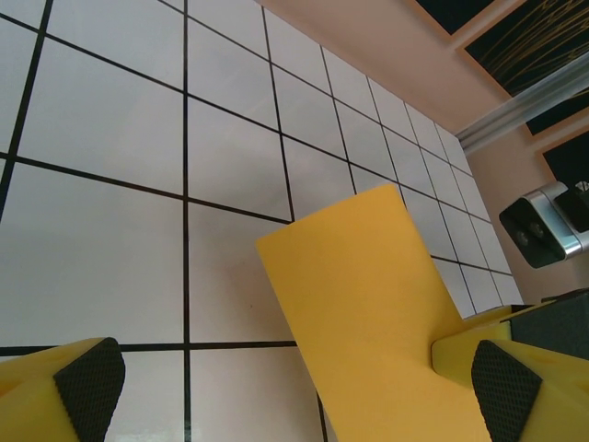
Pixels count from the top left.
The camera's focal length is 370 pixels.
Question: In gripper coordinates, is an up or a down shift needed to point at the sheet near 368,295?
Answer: down

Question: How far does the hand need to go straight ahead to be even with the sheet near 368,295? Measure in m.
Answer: 0.086 metres

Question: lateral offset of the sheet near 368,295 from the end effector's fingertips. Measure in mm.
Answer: right by 38 millimetres

